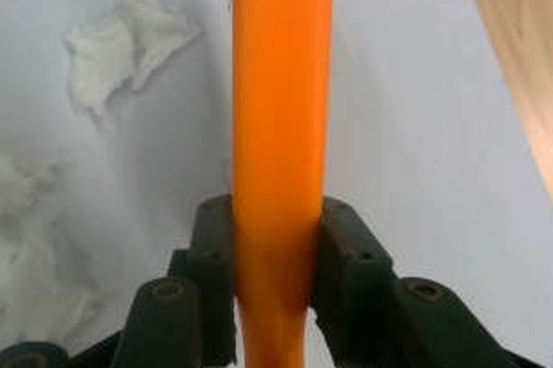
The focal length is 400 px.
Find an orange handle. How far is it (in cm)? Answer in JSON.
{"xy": [281, 22], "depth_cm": 8.0}
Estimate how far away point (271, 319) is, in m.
0.095
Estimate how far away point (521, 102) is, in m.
0.261
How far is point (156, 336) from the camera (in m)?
0.060
